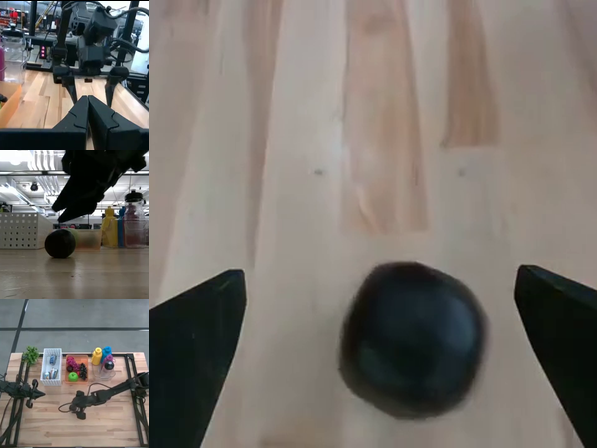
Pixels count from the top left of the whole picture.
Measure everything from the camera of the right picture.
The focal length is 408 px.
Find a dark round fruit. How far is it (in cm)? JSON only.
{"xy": [411, 335], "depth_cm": 13.7}
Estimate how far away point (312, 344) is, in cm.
18.2
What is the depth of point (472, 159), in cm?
21.5
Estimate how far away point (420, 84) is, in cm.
24.1
